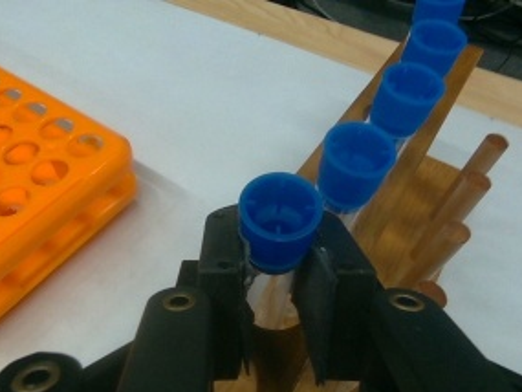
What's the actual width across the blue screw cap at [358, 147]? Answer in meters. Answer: Approx. 0.01 meters.
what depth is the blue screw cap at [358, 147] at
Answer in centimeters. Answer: Approx. 8 centimeters.
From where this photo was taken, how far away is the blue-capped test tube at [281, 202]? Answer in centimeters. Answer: Approx. 9 centimeters.
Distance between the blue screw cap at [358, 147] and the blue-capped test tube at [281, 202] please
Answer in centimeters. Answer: Approx. 2 centimeters.
